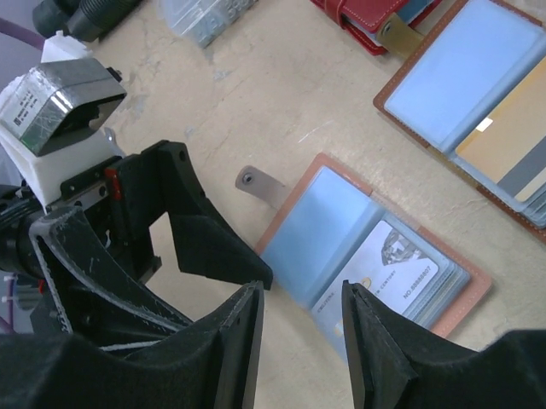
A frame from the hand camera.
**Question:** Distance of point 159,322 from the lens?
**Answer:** 197mm

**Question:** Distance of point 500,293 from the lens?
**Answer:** 212mm

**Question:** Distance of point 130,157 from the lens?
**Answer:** 237mm

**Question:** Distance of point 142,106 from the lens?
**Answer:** 477mm

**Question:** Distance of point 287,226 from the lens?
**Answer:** 299mm

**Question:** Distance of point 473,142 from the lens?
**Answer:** 223mm

